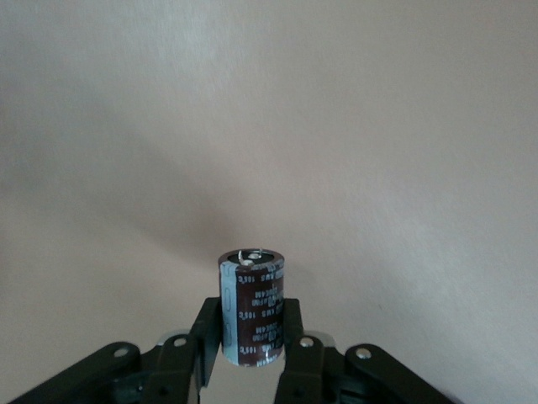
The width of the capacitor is 3 cm.
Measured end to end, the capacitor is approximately 5 cm.
